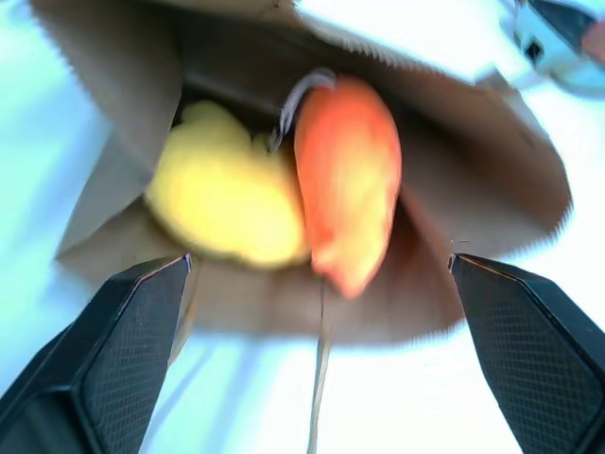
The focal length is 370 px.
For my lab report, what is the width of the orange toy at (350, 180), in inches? I'd put it at 1.8 inches.
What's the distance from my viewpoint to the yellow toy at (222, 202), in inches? It's about 6.5 inches away.
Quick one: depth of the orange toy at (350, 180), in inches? 6.2 inches, roughly.
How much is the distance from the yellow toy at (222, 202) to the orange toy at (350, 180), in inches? That's roughly 2.2 inches.
